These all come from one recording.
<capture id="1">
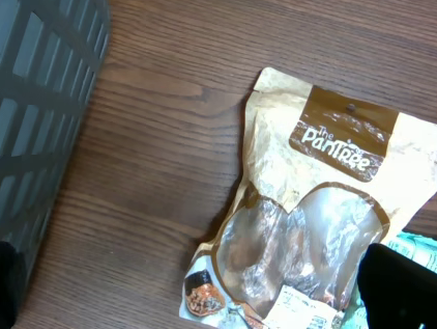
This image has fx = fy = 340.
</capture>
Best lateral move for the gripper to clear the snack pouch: left.
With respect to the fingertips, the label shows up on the right side of the frame.
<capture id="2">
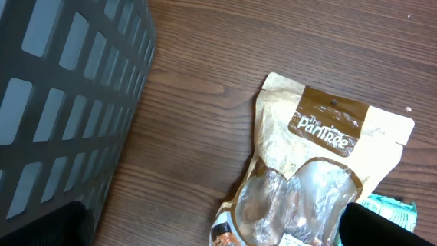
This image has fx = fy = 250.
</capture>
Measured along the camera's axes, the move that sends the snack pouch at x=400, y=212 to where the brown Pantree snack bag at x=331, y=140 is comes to 76 mm to the left, 77 mm up and 1 mm back.
